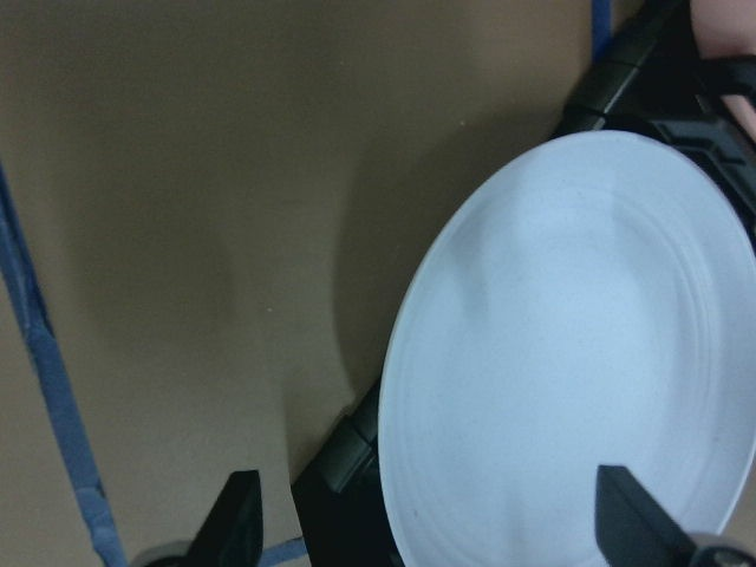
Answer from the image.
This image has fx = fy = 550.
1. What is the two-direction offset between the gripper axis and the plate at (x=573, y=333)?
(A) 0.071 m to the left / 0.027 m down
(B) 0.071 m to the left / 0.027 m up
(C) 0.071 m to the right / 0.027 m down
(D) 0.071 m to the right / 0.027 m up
(D)
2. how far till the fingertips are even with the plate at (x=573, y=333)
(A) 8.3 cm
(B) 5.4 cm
(A)
